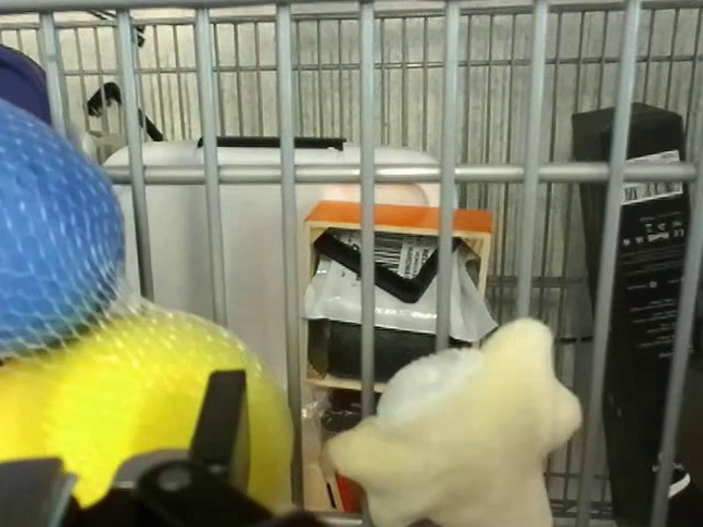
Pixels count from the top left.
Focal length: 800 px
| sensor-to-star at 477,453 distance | 19 centimeters |
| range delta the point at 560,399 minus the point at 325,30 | -67 centimeters |
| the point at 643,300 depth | 68 centimeters |
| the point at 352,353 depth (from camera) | 60 centimeters |
